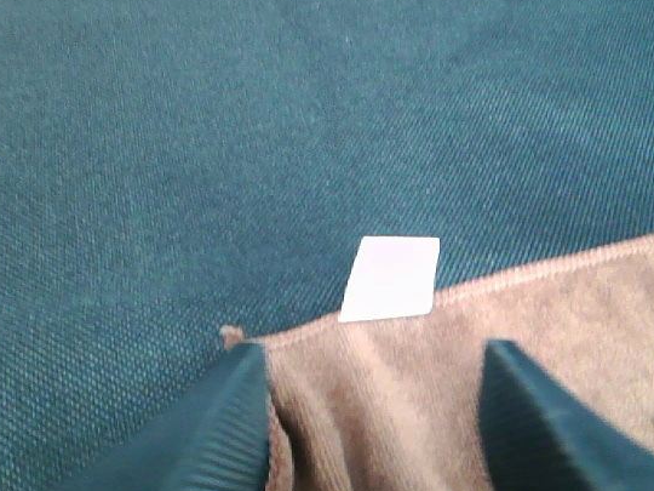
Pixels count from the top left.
**Is the separation between the towel at <615, 350> and the tool tip below 4 centimetres? True or false?**
false

